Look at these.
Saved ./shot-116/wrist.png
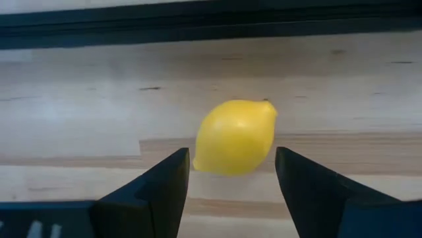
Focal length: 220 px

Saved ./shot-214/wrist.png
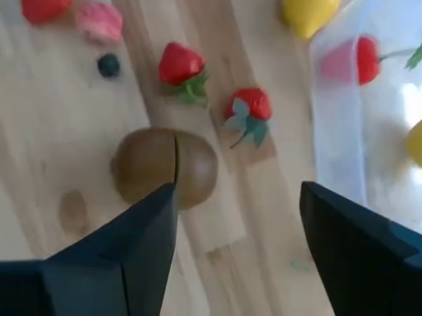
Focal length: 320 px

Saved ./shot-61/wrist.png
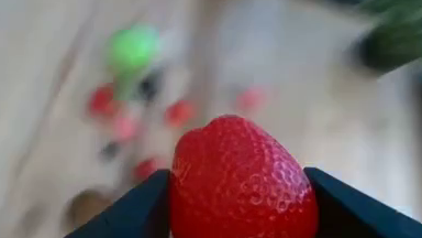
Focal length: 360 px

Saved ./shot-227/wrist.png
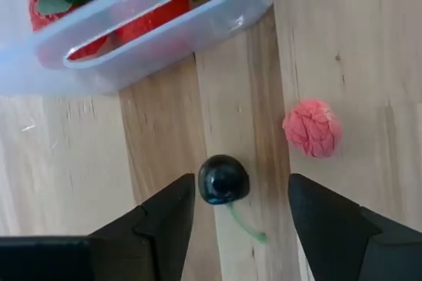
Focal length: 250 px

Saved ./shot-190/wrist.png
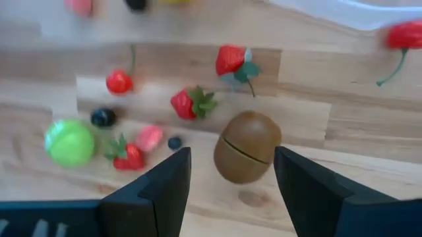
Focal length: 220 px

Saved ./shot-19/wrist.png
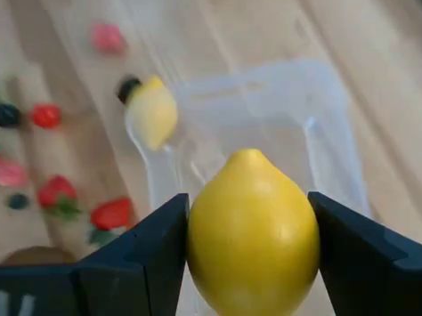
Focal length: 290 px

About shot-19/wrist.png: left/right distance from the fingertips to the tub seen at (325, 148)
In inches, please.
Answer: Maybe 3.1 inches right.
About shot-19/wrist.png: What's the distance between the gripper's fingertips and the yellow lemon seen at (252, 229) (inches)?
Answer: Roughly 1.3 inches.
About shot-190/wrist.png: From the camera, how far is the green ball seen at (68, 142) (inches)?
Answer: The depth is 8.9 inches.
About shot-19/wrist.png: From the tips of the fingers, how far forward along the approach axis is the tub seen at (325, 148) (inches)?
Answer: 5.7 inches or so.
